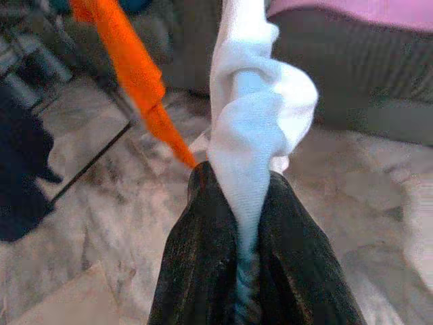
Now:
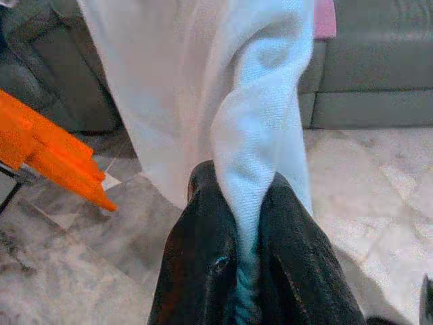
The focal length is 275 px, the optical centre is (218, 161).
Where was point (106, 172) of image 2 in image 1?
[202, 133]
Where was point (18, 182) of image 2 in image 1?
[130, 123]
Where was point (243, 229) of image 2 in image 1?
moved
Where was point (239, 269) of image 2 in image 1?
on the gripper
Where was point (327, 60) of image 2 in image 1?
out of view
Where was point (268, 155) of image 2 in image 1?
moved
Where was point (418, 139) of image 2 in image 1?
out of view
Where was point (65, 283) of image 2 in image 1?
[146, 220]
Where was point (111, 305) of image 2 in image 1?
hidden
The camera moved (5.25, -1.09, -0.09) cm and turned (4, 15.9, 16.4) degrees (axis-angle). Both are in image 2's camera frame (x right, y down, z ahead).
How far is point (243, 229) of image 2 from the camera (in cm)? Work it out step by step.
Same point in image 1: it moved, so can't triangulate
Depth ≈ 6.4 cm
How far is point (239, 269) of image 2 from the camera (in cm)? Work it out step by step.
Same point in image 1: it moves with the camera, so can't triangulate
Depth ≈ 6.4 cm
